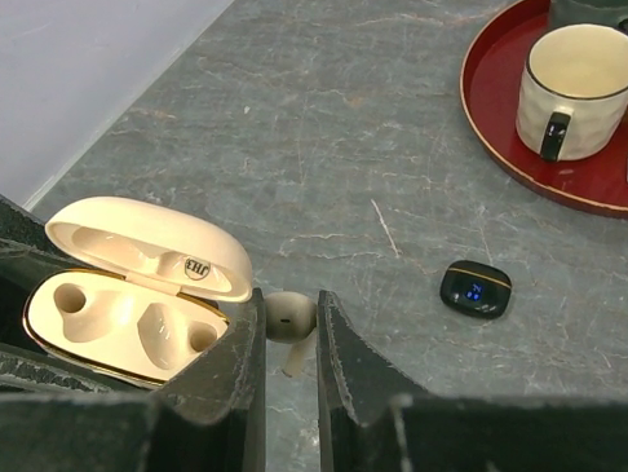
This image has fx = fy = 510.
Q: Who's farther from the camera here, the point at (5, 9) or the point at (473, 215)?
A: The point at (5, 9) sits farther back.
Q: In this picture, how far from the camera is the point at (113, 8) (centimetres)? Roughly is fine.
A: Its depth is about 64cm.
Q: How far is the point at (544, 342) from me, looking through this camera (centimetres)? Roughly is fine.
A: Around 40cm.
